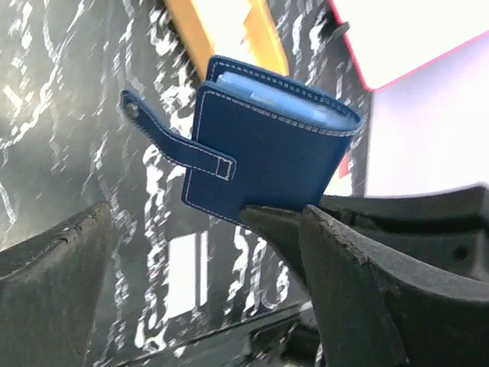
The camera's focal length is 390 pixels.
Does reaching the card holder seen at x=260, y=157 mean moving the hand left or right?
Right
What distance separates the card holder seen at x=260, y=157 from the camera in cm?
Approximately 19.1 centimetres
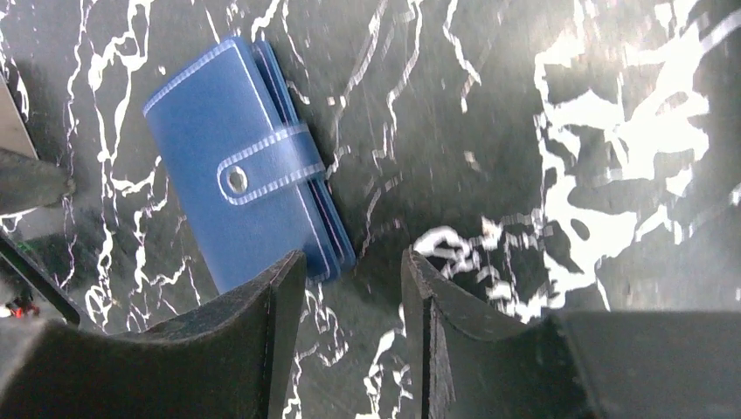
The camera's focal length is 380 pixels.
Does reaching the card holder seen at x=232, y=137 mean moving the hand left or right?
Left
What distance separates the card holder seen at x=232, y=137 from the camera in cm?
Approximately 15.2 centimetres
